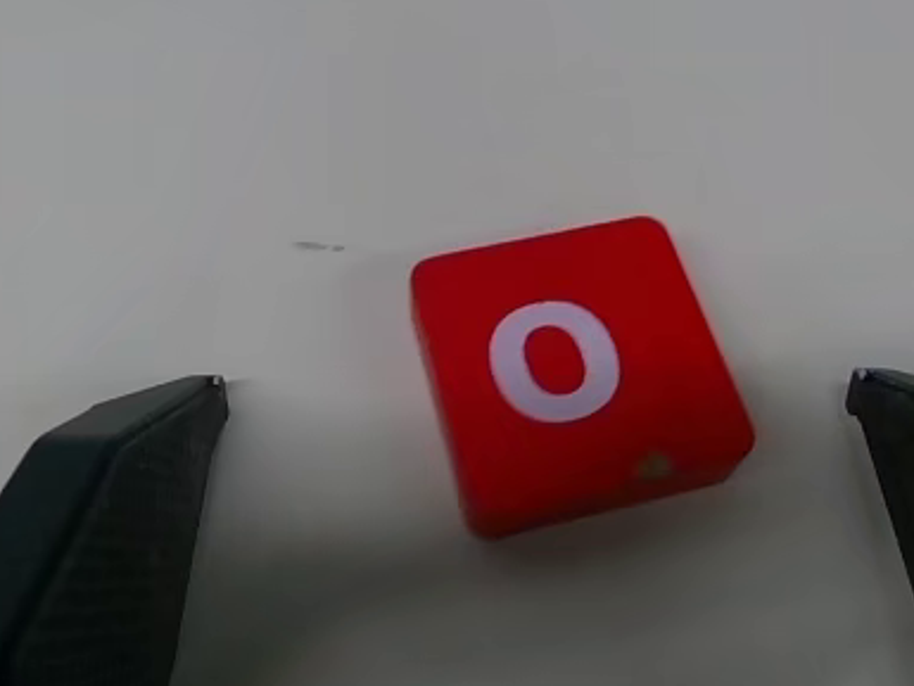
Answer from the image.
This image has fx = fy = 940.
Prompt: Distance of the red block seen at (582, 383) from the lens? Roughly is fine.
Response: The red block seen at (582, 383) sits about 10 cm away.

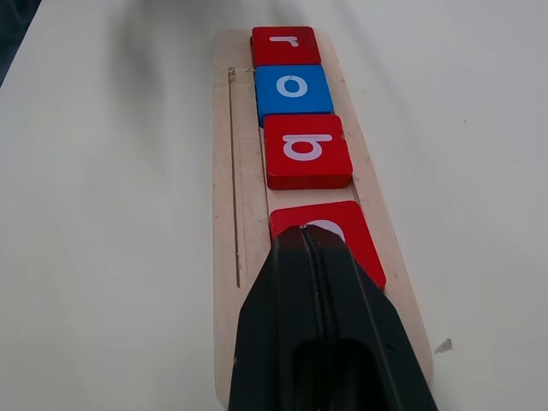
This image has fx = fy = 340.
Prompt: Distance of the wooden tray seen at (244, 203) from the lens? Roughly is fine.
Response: The wooden tray seen at (244, 203) sits about 12 cm away.

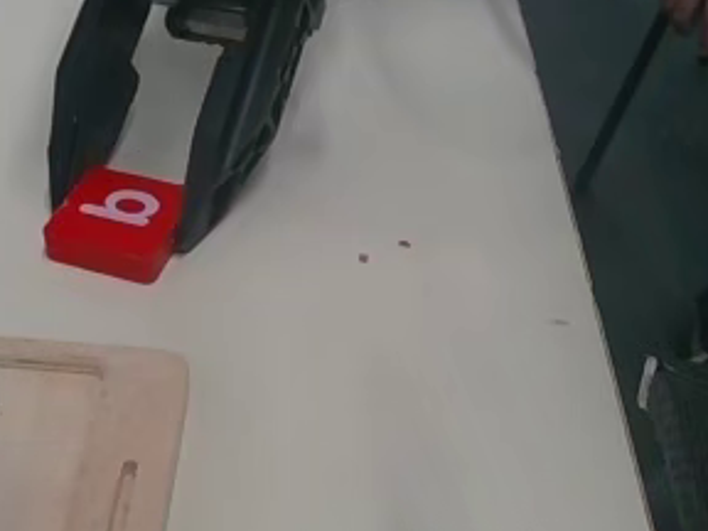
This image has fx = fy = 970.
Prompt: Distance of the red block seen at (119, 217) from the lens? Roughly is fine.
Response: The red block seen at (119, 217) sits about 25 cm away.

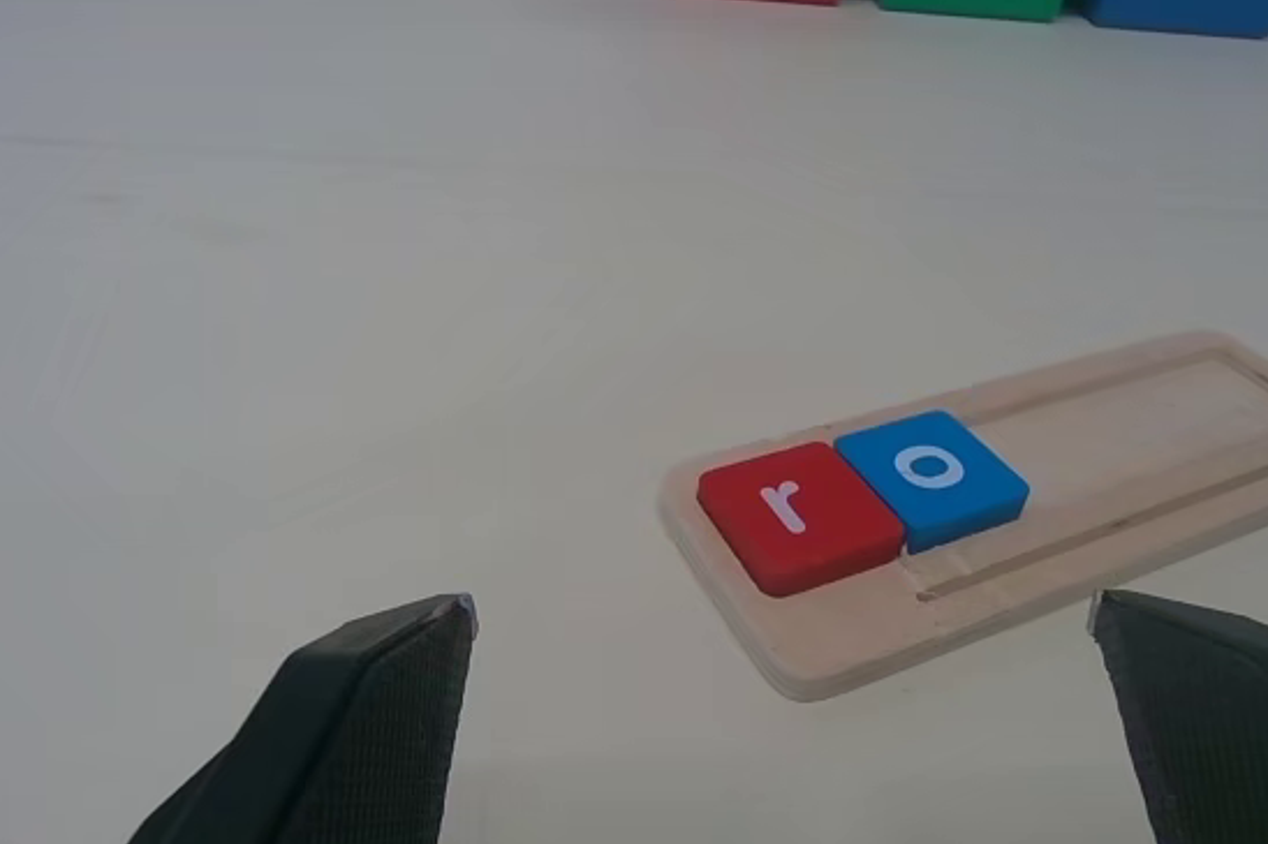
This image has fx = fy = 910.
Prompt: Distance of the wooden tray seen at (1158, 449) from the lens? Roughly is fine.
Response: The wooden tray seen at (1158, 449) sits about 21 cm away.

